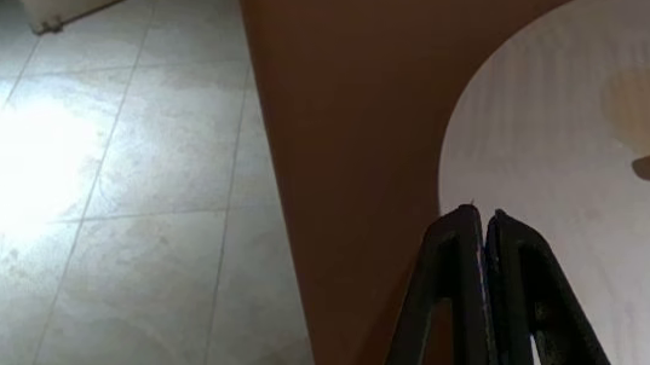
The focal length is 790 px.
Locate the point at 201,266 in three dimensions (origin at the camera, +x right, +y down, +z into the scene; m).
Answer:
(-0.238, 0.168, 1.569)

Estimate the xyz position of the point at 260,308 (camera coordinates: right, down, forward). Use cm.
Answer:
(-11.7, 23.6, 146.5)

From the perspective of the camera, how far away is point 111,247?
1633 mm

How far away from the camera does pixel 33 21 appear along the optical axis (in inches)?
94.14

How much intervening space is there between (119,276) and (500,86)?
1.134 metres

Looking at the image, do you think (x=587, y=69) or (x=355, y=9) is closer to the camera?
(x=587, y=69)

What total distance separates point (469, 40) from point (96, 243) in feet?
3.577

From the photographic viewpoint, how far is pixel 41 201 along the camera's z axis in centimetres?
177.0

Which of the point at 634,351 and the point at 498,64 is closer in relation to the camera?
the point at 634,351

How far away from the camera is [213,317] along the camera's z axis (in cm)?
146.2

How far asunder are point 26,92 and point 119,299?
80.8cm

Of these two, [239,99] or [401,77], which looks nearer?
[401,77]

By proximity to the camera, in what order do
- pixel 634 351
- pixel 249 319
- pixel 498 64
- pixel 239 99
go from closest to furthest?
pixel 634 351 < pixel 498 64 < pixel 249 319 < pixel 239 99

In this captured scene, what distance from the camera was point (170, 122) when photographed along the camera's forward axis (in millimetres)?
1946

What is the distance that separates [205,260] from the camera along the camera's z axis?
158.0cm

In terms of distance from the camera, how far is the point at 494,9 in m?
0.755

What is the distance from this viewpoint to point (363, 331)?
105.8 cm

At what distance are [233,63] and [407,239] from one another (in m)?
1.280

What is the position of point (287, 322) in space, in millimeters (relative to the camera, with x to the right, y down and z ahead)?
(-68, 256, 1438)

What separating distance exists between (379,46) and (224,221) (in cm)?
93.1

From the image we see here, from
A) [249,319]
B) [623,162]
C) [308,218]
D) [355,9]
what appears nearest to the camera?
[623,162]

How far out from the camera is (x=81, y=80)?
2.121m

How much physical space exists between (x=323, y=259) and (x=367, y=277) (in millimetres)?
62
